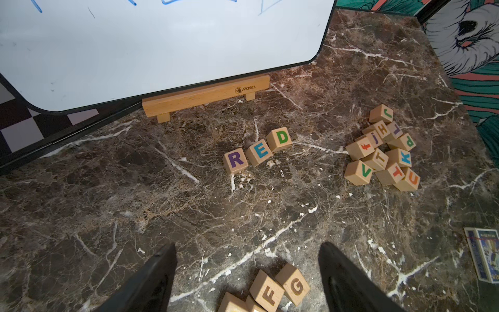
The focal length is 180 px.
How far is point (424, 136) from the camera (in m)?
0.418
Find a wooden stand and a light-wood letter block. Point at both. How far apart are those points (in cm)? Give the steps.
Wooden stand: at (160, 105), depth ~ 23.2 cm
Light-wood letter block: at (290, 277), depth ~ 23.3 cm
Gap across the image ~ 27.5 cm
Depth gap = 23.3 - 23.2 = 0.1 cm
Total distance = sqrt(gap across the image**2 + depth gap**2) = sqrt(27.5**2 + 0.1**2) = 27.5 cm
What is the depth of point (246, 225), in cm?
26.8
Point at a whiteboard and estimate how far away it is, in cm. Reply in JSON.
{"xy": [89, 52], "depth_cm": 18.3}
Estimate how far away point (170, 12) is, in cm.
19.1
